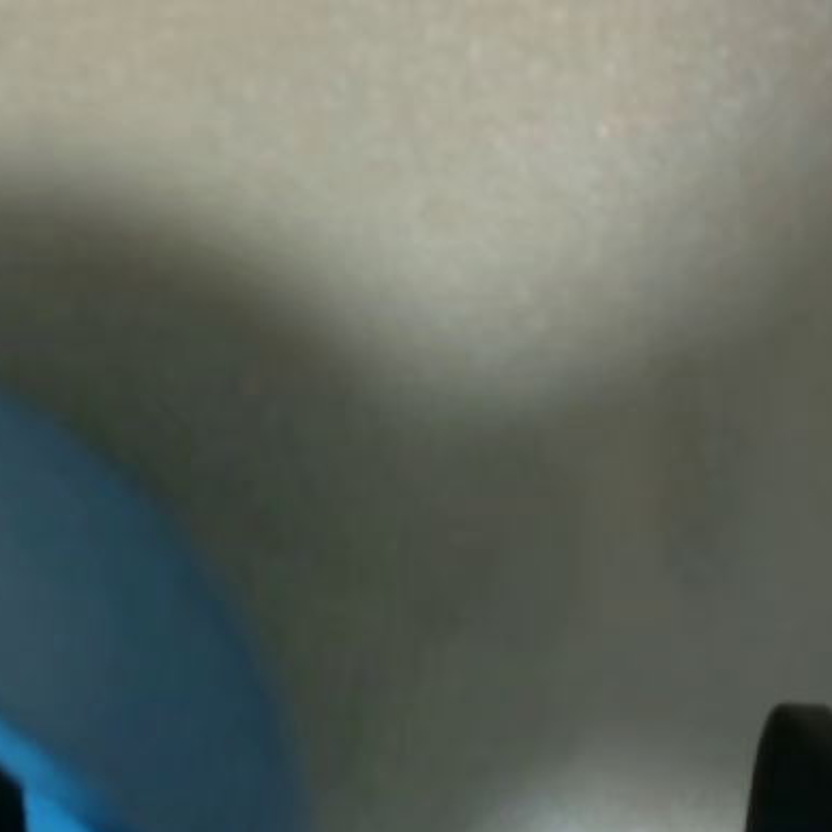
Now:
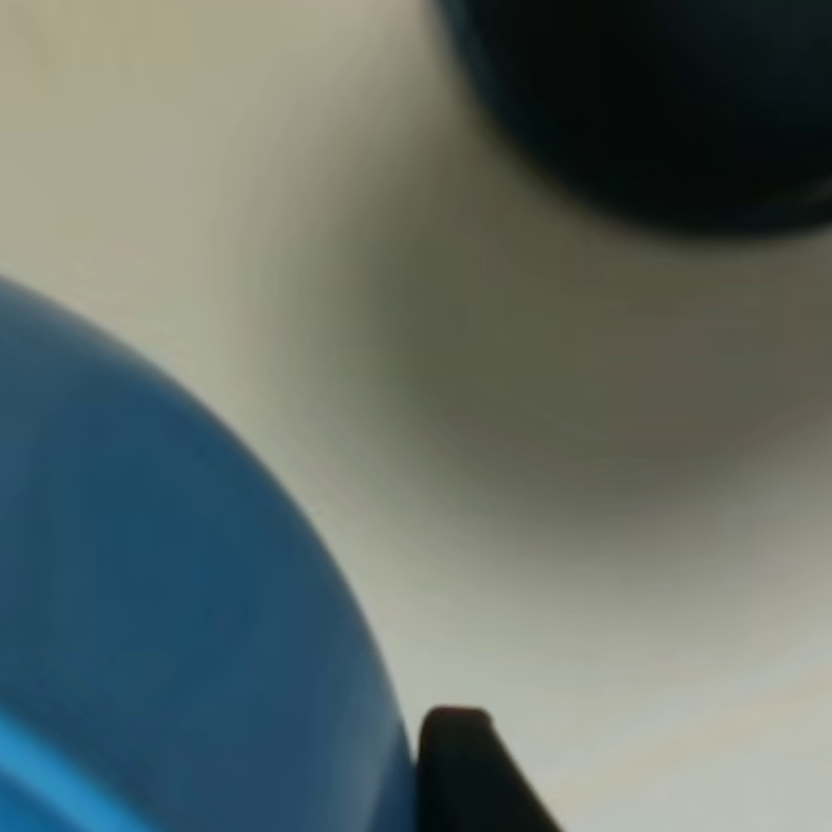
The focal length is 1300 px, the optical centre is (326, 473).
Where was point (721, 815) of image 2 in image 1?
out of view
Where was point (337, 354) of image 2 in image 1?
[792, 221]
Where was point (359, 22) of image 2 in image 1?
out of view
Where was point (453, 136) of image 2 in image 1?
out of view
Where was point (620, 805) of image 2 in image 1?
out of view
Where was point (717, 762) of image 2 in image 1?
out of view
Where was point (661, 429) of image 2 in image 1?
out of view
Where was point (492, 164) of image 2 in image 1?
out of view
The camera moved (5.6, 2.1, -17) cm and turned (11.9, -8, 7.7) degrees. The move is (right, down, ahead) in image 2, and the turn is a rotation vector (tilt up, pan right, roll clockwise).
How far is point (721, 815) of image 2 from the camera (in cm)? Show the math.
In image 1: out of view, so can't triangulate
Depth by eye ≈ 30.6 cm
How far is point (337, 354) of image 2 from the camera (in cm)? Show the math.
In image 1: (792, 221)
Lens distortion: small
With the camera's turn undone = (792, 221) rotated by (-11.9, 8, -7.7) degrees = (973, 412)
Disparity in x = 973 − 337 = 636 px
Pixels from centre = 973 − 326 = 647 px
Depth = (focal length × move right − pixels from centre × move ahead) / disparity = (1300 × 5.6 − 647 × (-17)) / 636 = (7280 − (-10999)) / 636 = 18279 / 636 = 28.7 cm
